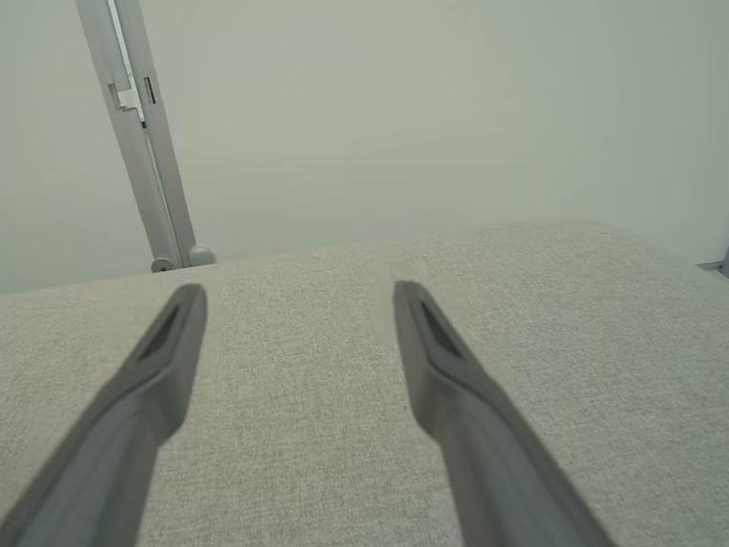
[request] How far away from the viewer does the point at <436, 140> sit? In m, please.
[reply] Depth: 0.710 m.
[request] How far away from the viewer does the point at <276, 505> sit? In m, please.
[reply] Depth: 0.211 m.
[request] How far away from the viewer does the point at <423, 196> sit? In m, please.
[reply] Depth: 0.750 m.
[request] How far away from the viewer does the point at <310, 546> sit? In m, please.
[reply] Depth: 0.196 m.
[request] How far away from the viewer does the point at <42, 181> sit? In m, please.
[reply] Depth: 0.601 m.
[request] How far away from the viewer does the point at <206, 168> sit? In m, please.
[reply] Depth: 0.660 m.
